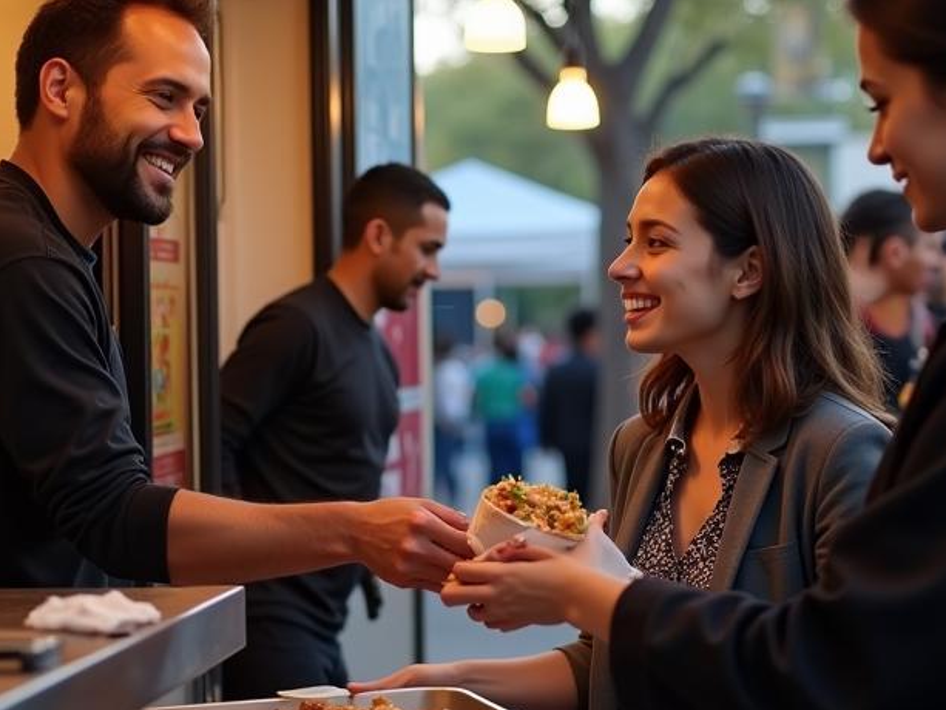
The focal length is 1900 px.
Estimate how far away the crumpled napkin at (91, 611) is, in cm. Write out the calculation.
Edge pixels: (27, 616), (160, 616)
Actual span ≈ 15.3 cm
Apparent span = 160 - 27 = 133 px
Distance = focal length * actual span / apparent span = 1900 * 15.3 / 133 = 218.6 cm
